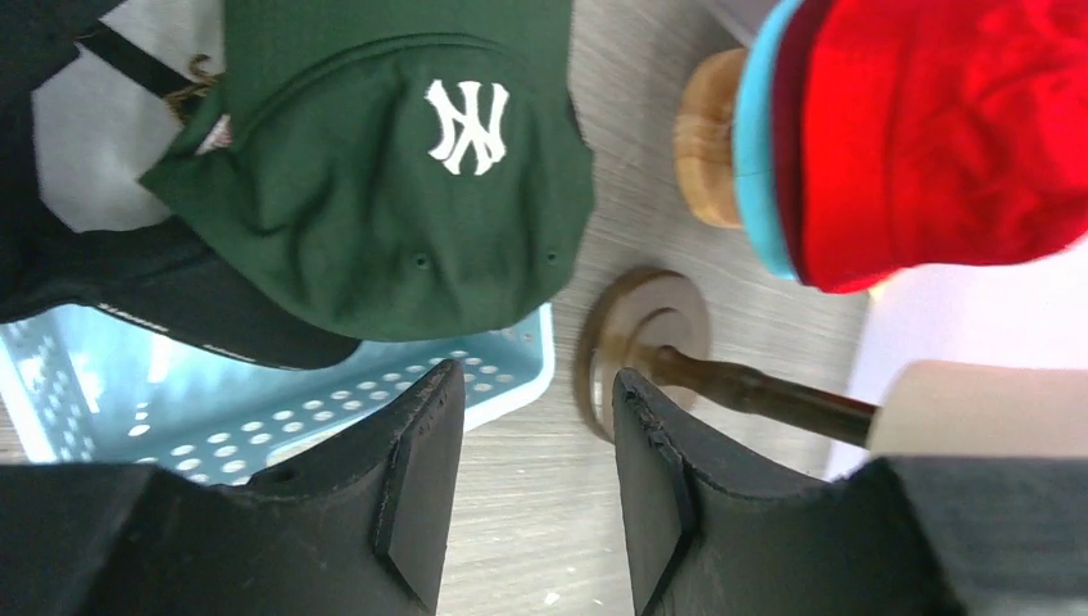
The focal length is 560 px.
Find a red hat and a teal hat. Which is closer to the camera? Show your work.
Red hat: pixel (946, 127), depth ≈ 30.5 cm
Teal hat: pixel (375, 166), depth ≈ 21.8 cm
Depths: 21.8 < 30.5
Closer: teal hat
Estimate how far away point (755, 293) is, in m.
0.577
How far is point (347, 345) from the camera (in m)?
0.259
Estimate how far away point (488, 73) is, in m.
0.222
